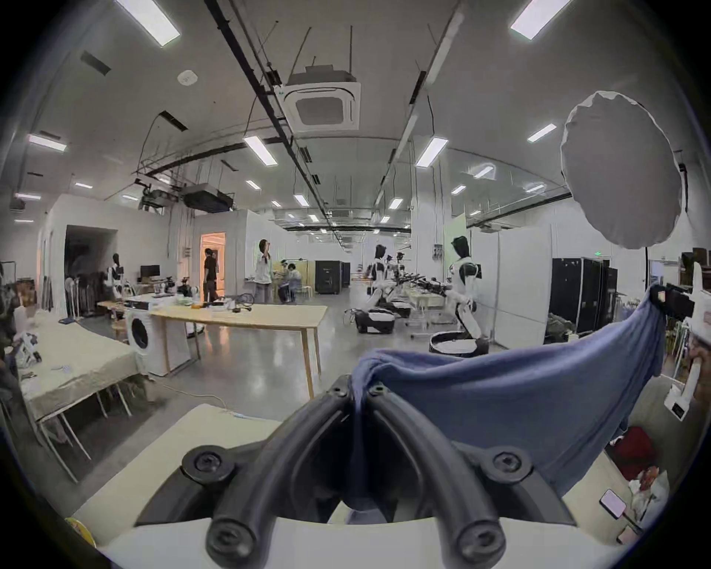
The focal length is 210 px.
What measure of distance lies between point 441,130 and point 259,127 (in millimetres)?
4885

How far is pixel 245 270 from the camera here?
608.9 cm

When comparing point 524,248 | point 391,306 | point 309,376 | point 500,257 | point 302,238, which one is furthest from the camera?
point 302,238

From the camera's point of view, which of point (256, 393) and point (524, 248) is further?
point (524, 248)

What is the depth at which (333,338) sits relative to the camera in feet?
11.430

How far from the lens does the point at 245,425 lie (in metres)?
0.732

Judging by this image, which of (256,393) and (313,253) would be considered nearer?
(256,393)

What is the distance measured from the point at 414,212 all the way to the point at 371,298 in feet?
10.805

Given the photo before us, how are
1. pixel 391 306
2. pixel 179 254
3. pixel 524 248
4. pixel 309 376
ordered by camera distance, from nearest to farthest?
1. pixel 309 376
2. pixel 524 248
3. pixel 391 306
4. pixel 179 254

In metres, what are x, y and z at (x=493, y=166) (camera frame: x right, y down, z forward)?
(4.915, -4.230, 5.680)

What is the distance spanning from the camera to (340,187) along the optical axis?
27.518 feet

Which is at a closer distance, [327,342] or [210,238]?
[327,342]

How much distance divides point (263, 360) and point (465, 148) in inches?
298.49

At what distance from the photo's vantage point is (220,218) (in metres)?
5.944

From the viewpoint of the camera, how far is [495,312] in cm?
284.2

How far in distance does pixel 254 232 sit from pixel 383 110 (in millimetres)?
5432

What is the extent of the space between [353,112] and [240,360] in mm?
3622

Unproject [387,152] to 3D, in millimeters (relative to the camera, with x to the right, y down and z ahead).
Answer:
(1058, -4377, 6041)

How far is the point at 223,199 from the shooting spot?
5.409 m

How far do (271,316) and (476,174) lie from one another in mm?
8183

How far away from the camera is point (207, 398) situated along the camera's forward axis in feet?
4.761

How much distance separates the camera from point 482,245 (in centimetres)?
319.6

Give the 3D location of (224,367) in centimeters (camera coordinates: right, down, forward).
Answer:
(-159.2, 100.2, 211.1)
